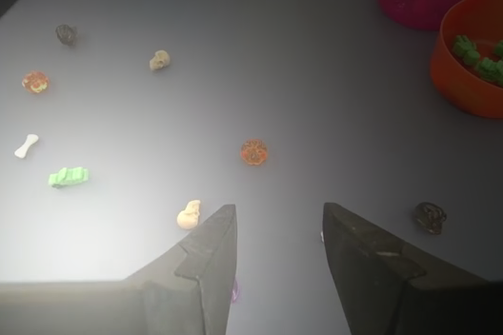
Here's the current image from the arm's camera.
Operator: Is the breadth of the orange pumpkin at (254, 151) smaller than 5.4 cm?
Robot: yes
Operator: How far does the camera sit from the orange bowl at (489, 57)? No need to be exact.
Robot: 30 cm
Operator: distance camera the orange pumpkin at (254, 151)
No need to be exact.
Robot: 27 cm
